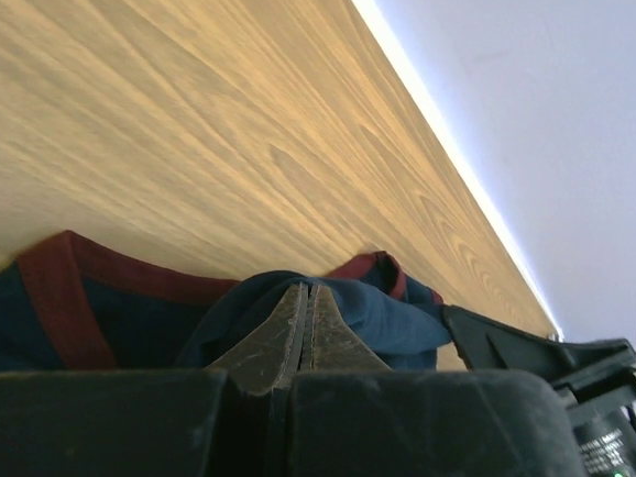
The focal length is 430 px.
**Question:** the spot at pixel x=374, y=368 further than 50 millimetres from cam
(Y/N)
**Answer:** Y

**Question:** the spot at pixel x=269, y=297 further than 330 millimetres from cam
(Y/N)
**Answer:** N

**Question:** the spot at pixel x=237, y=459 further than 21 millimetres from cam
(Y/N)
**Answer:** Y

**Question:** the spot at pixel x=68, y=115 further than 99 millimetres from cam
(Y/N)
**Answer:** Y

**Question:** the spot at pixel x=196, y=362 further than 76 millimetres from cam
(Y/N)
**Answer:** Y

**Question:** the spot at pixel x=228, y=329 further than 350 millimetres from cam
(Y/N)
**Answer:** N

